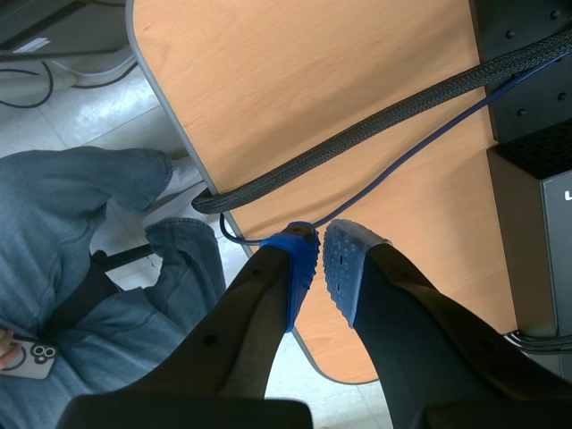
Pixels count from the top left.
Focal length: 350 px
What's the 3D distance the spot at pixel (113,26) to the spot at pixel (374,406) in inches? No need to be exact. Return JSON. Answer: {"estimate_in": 63}
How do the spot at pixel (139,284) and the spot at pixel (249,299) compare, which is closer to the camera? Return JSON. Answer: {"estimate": "spot at pixel (249,299)"}
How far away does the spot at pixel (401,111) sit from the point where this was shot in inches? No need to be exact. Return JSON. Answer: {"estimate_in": 10}
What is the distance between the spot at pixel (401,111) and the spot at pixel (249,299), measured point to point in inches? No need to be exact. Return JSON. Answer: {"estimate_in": 9}
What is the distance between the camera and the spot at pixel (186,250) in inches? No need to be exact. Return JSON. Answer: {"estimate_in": 37}
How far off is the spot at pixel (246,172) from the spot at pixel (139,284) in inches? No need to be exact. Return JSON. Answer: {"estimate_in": 43}
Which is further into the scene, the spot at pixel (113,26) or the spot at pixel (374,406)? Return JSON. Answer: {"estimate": "spot at pixel (374,406)"}
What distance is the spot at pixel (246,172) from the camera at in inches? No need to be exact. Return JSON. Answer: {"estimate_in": 12}
